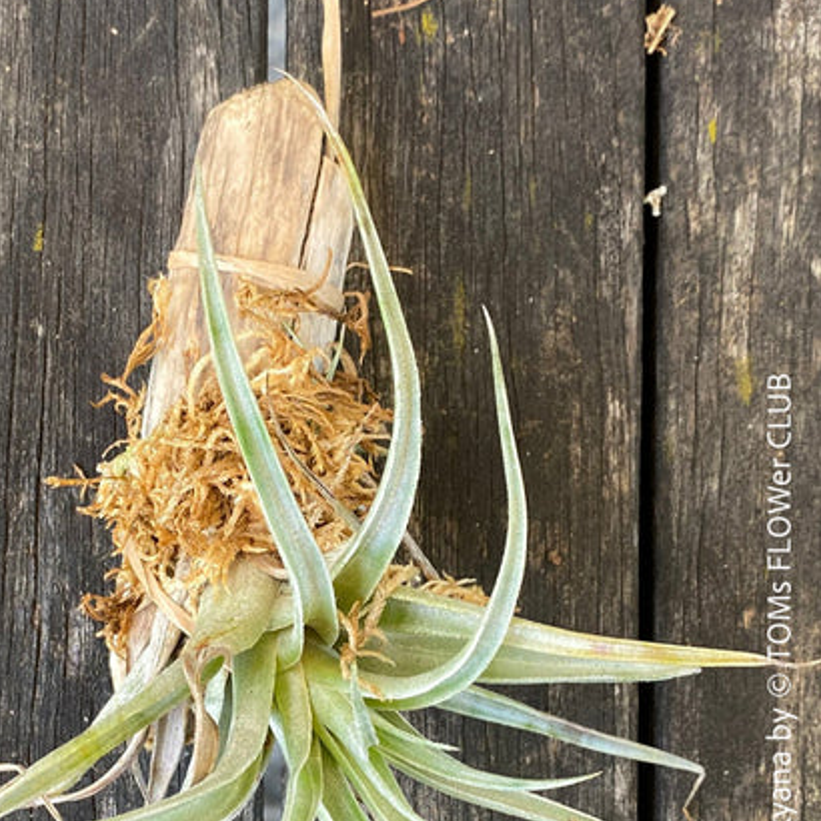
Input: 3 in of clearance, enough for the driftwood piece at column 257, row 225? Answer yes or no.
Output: yes
